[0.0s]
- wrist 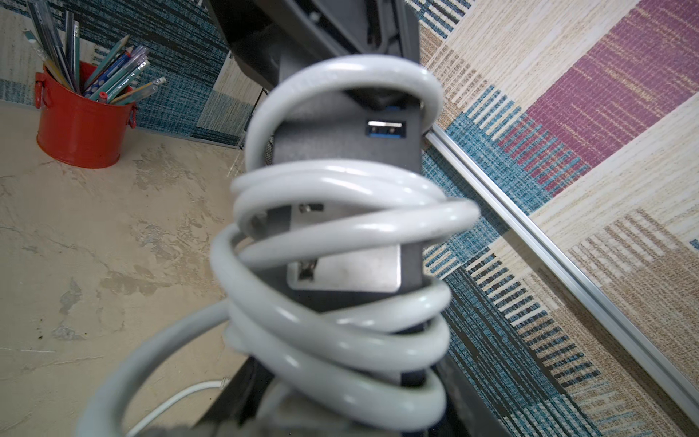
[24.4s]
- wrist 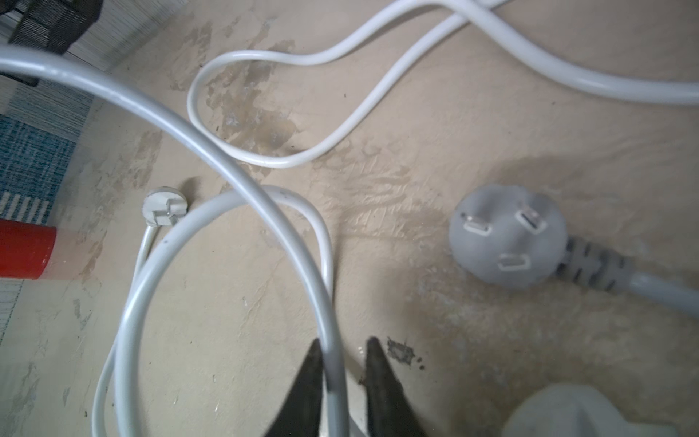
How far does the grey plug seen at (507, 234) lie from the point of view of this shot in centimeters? 8.3cm.
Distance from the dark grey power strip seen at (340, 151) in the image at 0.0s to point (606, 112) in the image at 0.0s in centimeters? 50.9cm.
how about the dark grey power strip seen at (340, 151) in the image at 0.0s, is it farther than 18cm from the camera Nope.
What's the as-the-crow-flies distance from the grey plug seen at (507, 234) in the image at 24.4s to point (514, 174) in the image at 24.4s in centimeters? 4.3cm.
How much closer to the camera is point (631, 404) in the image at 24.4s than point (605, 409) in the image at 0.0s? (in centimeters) 31.3cm.
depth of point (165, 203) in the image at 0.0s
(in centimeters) 44.2cm.
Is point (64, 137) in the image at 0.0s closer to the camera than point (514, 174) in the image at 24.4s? Nope.
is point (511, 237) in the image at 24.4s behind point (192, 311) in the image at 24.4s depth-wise Nope.
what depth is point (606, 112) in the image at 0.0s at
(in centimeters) 37.3cm.
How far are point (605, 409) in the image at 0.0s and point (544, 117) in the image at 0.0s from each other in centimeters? 45.0cm.
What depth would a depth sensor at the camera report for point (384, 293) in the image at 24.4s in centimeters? 12.8cm.
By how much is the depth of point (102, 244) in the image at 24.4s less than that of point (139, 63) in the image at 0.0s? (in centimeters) 6.5cm.
